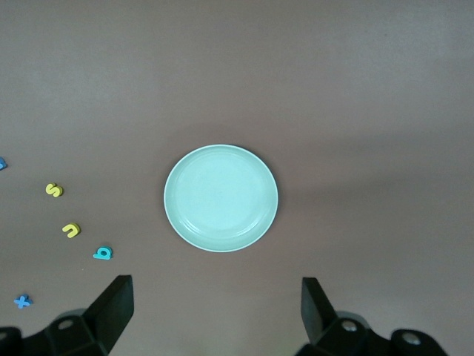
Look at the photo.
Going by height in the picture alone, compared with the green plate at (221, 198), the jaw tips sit lower.
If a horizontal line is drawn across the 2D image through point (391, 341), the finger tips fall above it.
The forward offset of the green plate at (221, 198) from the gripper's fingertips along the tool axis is 0.36 metres.
